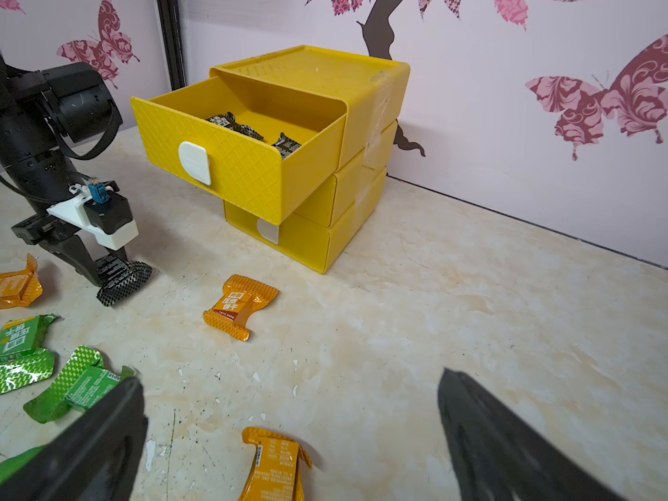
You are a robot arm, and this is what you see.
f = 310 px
**Question:** How far is the small white tab handle at (192, 154) laterally from where the fingertips are?
**Answer:** Left 9.1cm

**Question:** Quick check: fingertips to the top drawer at (266, 183), along the approach axis, how far?
**Answer:** 17.1cm

**Question:** left or right of the jaws: the top drawer at (266, 183)
**Answer:** Left

**Question:** Find the distance between the small white tab handle at (192, 154) and the camera.
**Answer:** 27.2cm

**Question:** Which way in the onboard image, up or down, gets the tool pointing at the small white tab handle at (192, 154)?
**Answer:** Up

